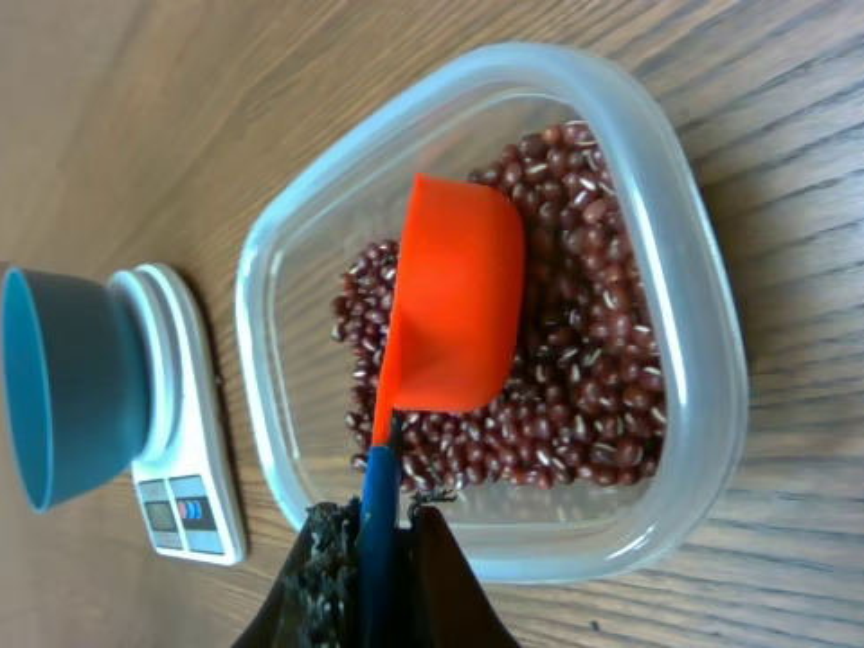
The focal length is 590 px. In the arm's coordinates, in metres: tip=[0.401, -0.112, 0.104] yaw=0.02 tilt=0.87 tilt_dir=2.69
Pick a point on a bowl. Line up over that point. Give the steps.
Bowl: pixel (578, 531)
Spot straight below the gripper: (605, 451)
Offset right in the picture ~ 0.008 m (measured in the arm's xy plane; from this camera angle, the point appears left of the landing spot)
Offset up in the picture ~ -0.011 m
Picture right, in the arm's axes = (cos(yaw), sin(yaw)) = (cos(0.02), sin(0.02)) = (1.000, 0.020)
Picture up, in the arm's axes = (-sin(yaw), cos(yaw)) = (-0.020, 1.000)
Move = offset right * picture right + offset up * picture up = 0.008 * (1.000, 0.020) + (-0.011) * (-0.020, 1.000) = (0.008, -0.011) m
New position = tip + move = (0.401, -0.112) + (0.008, -0.011) = (0.409, -0.123) m
Length of the move = sqrt(0.008**2 + (-0.011)**2) = 0.014 m
Lined up already (within 0.02 m)? 0.014 < 0.02, so yes
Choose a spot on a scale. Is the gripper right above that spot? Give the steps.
Scale: pixel (182, 477)
Spot straight below the gripper: (605, 451)
Offset right in the picture ~ -0.326 m
Offset up in the picture ~ -0.096 m
Picture right, in the arm's axes = (cos(yaw), sin(yaw)) = (cos(0.02), sin(0.02)) = (1.000, 0.020)
Picture up, in the arm's axes = (-sin(yaw), cos(yaw)) = (-0.020, 1.000)
Move = offset right * picture right + offset up * picture up = -0.326 * (1.000, 0.020) + (-0.096) * (-0.020, 1.000) = (-0.324, -0.103) m
New position = tip + move = (0.401, -0.112) + (-0.324, -0.103) = (0.077, -0.215) m
Length of the move = sqrt((-0.324)**2 + (-0.103)**2) = 0.340 m
Lined up (within 0.02 m)? 0.340 >= 0.02, so no
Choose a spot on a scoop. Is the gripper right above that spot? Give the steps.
Scoop: pixel (459, 279)
Spot straight below the gripper: (605, 451)
Offset right in the picture ~ -0.023 m
Offset up in the picture ~ 0.041 m
Picture right, in the arm's axes = (cos(yaw), sin(yaw)) = (cos(0.02), sin(0.02)) = (1.000, 0.020)
Picture up, in the arm's axes = (-sin(yaw), cos(yaw)) = (-0.020, 1.000)
Move = offset right * picture right + offset up * picture up = -0.023 * (1.000, 0.020) + 0.041 * (-0.020, 1.000) = (-0.024, 0.041) m
New position = tip + move = (0.401, -0.112) + (-0.024, 0.041) = (0.377, -0.071) m
Length of the move = sqrt((-0.024)**2 + 0.041**2) = 0.048 m
Lined up (within 0.02 m)? 0.048 >= 0.02, so no
